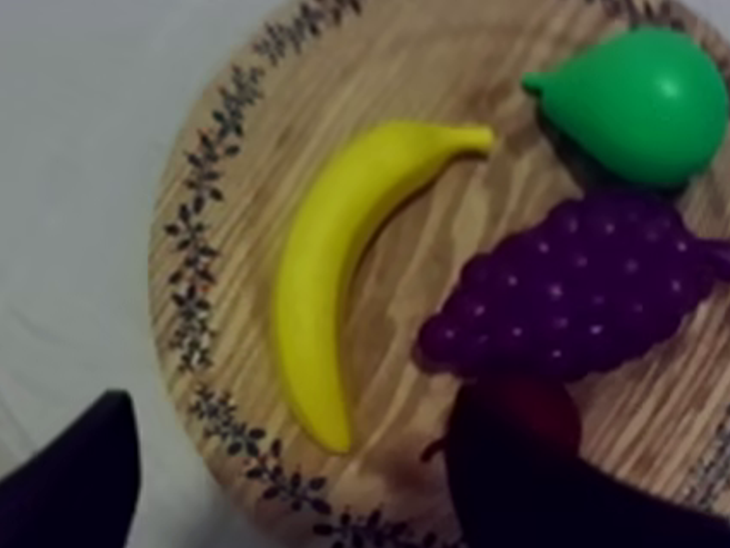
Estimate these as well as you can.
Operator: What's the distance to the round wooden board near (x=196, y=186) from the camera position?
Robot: 13 inches.
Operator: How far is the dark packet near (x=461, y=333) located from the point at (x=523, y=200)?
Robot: No dark packet in view.
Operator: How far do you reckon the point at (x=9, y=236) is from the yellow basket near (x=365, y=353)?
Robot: No yellow basket in view.
